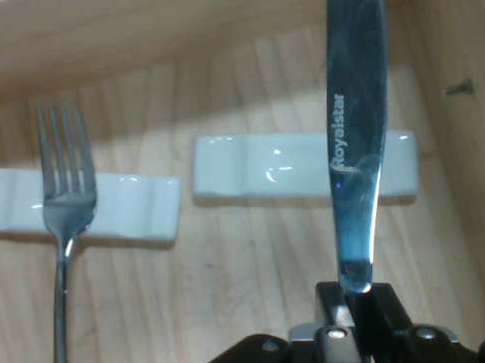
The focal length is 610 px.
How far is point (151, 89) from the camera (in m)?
0.337
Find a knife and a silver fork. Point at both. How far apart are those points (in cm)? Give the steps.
Knife: pixel (354, 147), depth ≈ 17.2 cm
Silver fork: pixel (63, 187), depth ≈ 31.7 cm
Difference across the image ≈ 12.7 cm
Depth difference = 31.7 - 17.2 = 14.5 cm
Total distance = √(difference across the image² + depth difference²) = √(12.7² + 14.5²) = 19.3 cm
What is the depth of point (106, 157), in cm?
33.2
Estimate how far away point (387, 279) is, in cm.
30.5
